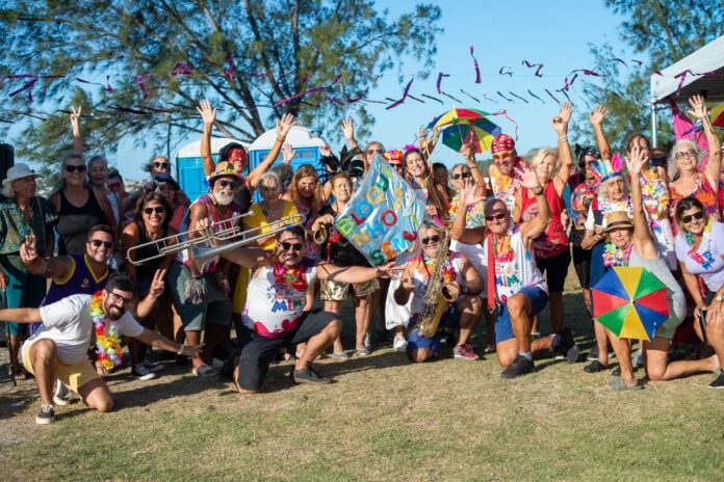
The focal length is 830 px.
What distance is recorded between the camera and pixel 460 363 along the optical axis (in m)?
7.33

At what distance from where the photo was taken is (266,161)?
7.77 m

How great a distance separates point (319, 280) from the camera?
8.39 m

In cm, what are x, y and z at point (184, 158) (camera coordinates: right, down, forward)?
(-402, -188, 1881)

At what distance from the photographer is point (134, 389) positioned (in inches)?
264

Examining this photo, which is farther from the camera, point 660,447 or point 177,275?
point 177,275

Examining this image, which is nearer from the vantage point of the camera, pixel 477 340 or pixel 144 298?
pixel 144 298

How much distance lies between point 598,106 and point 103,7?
16461mm

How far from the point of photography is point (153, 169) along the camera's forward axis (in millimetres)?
8609

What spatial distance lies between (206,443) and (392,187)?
2.86 metres

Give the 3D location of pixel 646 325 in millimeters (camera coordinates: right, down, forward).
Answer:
(2041, 608, 5953)

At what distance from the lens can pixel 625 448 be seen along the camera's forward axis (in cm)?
475

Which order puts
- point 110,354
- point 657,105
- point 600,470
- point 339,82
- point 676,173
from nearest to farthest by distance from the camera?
point 600,470
point 110,354
point 676,173
point 657,105
point 339,82

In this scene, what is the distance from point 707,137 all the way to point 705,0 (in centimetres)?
1549

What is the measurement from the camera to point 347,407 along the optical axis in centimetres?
591

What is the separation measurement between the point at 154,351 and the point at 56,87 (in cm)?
1274

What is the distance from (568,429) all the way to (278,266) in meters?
2.65

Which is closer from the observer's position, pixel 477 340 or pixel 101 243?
pixel 101 243

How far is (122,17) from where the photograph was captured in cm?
2103

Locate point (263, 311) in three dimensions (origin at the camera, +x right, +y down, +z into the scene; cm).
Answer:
(-79, 56, 666)

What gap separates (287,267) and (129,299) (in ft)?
4.16

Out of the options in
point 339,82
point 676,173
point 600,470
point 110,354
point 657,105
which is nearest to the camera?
point 600,470

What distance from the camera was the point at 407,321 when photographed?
7781 millimetres
